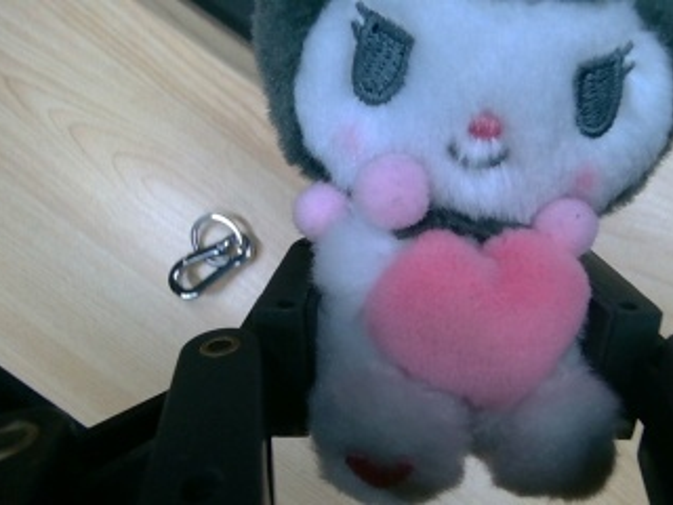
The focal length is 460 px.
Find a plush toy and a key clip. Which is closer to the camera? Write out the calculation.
Plush toy: pixel (476, 116), depth ≈ 6.4 cm
Key clip: pixel (226, 255), depth ≈ 24.7 cm
Depths: 6.4 < 24.7
Closer to the camera: plush toy
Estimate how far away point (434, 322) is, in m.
0.06
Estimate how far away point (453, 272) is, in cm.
6.5
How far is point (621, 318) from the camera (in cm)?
7.3
